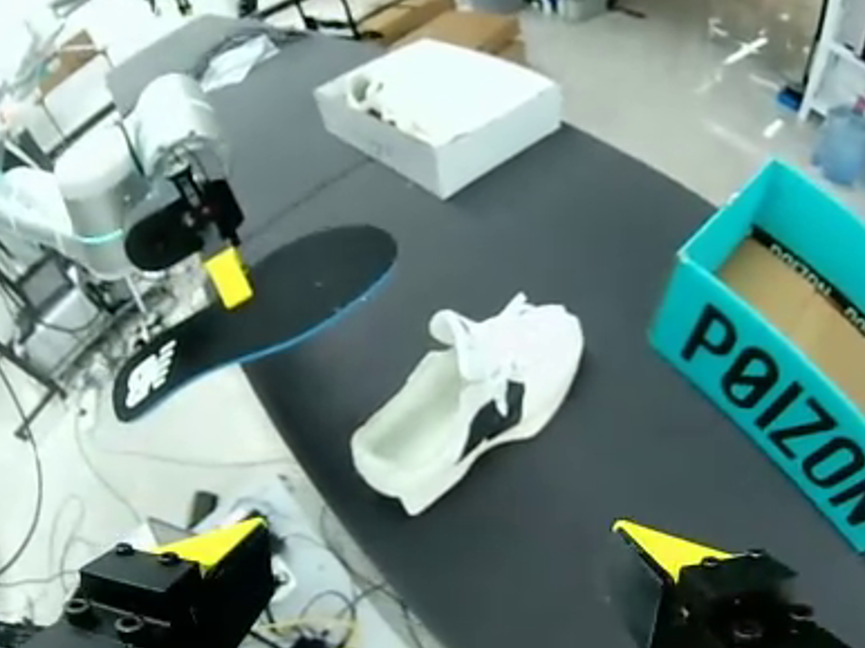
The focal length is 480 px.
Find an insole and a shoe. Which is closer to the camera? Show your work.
Insole: pixel (312, 281), depth ≈ 33.3 cm
Shoe: pixel (487, 393), depth ≈ 44.7 cm
Compare the depths: 33.3 < 44.7
Closer to the camera: insole
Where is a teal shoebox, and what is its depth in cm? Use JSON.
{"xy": [801, 321], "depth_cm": 51.9}
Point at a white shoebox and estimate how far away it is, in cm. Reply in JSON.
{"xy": [476, 104], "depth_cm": 69.4}
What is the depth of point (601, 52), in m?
2.422
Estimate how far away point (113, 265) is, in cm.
44.8
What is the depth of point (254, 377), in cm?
60.8
